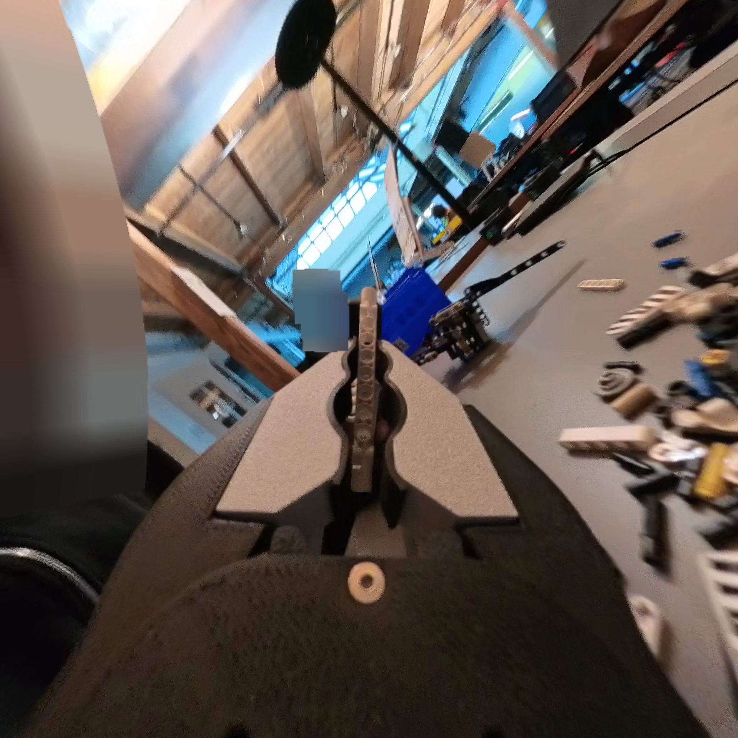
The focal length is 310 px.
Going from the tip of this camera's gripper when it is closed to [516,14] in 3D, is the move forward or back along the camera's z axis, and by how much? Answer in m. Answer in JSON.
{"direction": "forward", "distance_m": 4.829}

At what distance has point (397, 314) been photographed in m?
0.586

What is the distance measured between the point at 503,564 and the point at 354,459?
6.9cm

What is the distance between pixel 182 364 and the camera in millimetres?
4894

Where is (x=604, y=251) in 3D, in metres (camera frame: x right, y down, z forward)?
(0.215, -0.108, 0.283)

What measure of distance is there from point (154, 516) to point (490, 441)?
7.8 centimetres

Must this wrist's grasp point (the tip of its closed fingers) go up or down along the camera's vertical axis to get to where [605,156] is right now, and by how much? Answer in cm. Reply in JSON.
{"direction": "up", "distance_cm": 34.7}

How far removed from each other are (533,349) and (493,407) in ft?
0.205

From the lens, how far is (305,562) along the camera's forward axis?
0.052 metres

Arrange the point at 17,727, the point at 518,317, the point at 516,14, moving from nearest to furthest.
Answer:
the point at 17,727 → the point at 518,317 → the point at 516,14

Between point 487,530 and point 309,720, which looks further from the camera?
point 487,530

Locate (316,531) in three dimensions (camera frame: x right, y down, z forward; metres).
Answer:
(-0.013, 0.039, 0.075)

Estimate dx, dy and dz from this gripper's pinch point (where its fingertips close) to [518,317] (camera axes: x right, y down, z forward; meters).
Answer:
(0.159, -0.040, 0.176)

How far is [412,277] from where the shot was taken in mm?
575

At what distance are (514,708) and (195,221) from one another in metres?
5.411

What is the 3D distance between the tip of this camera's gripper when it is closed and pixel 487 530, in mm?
105

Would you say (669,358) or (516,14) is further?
(516,14)

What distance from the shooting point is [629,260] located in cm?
24.0

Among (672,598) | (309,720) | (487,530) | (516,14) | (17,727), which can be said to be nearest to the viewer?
(309,720)

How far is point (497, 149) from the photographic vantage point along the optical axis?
255.1 cm

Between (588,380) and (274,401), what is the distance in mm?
180

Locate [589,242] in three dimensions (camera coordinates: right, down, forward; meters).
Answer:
(0.230, -0.132, 0.324)

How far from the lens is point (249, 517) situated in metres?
0.064

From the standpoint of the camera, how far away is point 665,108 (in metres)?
0.448

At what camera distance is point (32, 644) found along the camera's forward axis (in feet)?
0.573

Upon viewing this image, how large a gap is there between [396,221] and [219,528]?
5.188ft
